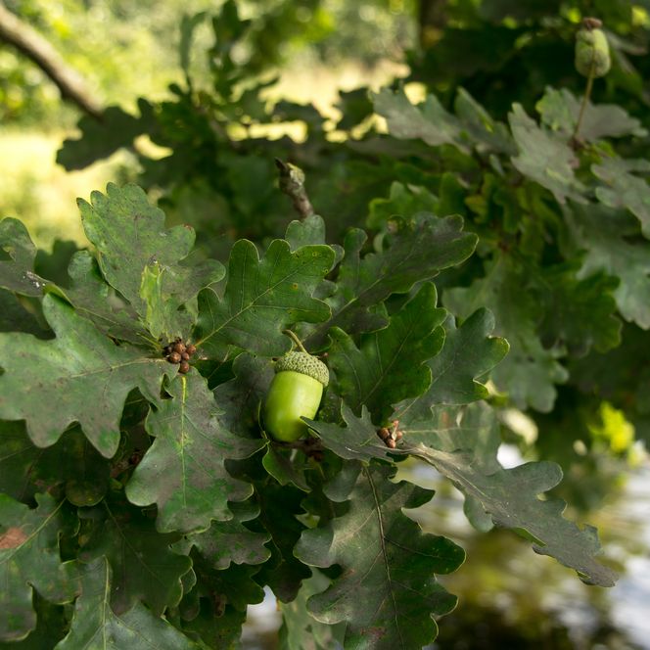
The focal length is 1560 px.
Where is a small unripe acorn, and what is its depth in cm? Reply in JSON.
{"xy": [294, 395], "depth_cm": 42.6}
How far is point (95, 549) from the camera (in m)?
0.42
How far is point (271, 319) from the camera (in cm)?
43.3
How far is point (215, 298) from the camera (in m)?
0.43
